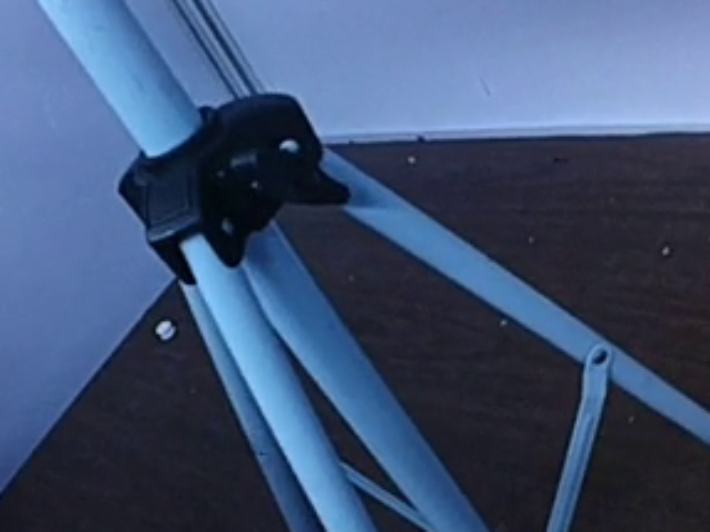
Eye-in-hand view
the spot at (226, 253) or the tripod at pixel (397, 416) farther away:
the tripod at pixel (397, 416)
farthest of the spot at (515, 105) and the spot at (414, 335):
the spot at (515, 105)
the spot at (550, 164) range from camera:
69 centimetres
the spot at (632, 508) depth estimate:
42 centimetres
